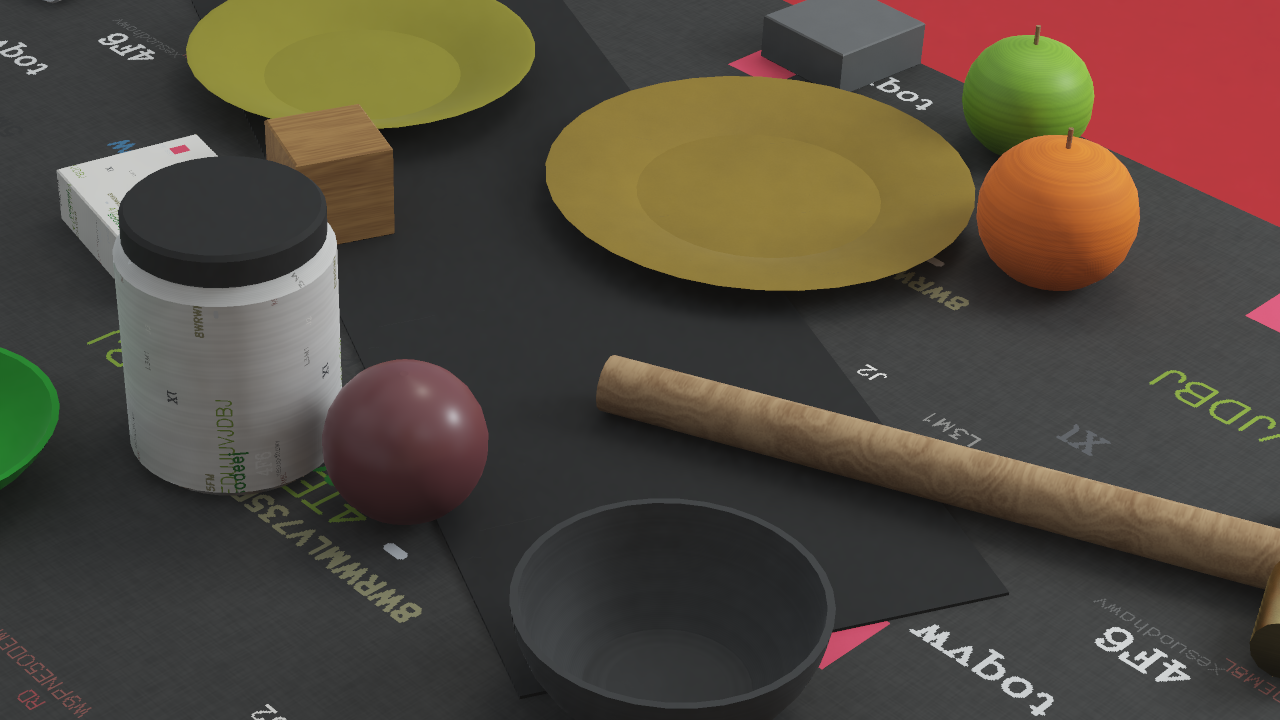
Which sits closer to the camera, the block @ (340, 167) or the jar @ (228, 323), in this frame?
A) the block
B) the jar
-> B)
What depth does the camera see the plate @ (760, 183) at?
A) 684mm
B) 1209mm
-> B)
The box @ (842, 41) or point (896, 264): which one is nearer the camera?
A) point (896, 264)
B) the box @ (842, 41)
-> A)
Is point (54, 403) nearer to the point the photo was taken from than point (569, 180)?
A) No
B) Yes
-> B)
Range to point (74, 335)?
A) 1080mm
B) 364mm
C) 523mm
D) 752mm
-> A)
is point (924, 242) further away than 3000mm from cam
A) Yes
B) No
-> B)
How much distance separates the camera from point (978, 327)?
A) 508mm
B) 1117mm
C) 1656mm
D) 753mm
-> B)
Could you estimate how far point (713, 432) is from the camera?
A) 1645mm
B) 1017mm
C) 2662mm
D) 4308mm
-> B)
